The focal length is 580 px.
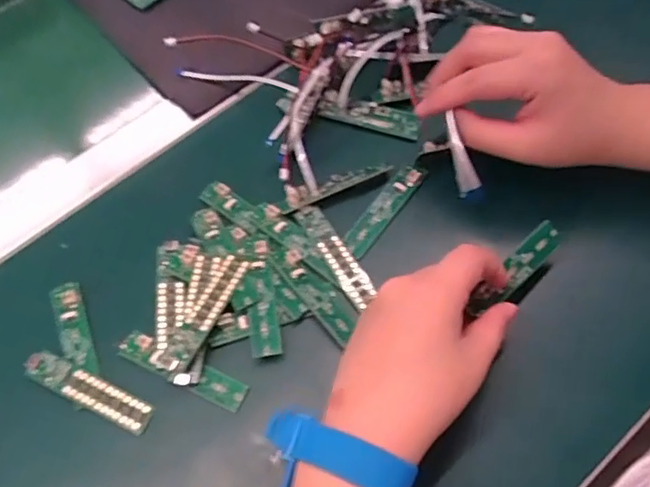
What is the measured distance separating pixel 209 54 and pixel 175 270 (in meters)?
0.181

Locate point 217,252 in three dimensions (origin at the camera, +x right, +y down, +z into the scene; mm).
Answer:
(-70, 6, 380)

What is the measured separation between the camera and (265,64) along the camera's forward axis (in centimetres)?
44.0

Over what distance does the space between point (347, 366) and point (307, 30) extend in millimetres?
283

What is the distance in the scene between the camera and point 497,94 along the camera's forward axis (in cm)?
33.9

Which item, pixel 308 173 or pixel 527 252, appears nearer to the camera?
pixel 527 252

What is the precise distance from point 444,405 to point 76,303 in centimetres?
24.1

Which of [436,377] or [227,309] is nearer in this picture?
[436,377]

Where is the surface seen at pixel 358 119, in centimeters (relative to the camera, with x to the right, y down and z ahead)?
(2.5, -9.2, 43.4)

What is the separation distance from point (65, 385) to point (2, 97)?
14.53 inches

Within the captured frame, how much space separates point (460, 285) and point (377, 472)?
9.8cm

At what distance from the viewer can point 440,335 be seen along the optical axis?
10.99 inches

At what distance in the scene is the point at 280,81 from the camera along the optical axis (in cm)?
43.4

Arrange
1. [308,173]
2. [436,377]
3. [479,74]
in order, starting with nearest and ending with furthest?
[436,377]
[479,74]
[308,173]

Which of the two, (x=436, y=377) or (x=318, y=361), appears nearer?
(x=436, y=377)

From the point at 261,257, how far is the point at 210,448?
0.120 metres

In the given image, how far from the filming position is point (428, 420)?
0.276 meters

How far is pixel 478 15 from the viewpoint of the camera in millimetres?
466

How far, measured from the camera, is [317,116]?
436 mm

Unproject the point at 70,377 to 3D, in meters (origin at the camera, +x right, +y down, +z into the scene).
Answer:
(-0.155, 0.081, 0.351)

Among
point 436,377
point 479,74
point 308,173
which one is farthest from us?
point 308,173

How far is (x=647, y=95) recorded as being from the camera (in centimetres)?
35.2

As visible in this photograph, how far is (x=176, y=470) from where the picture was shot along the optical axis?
0.332 m
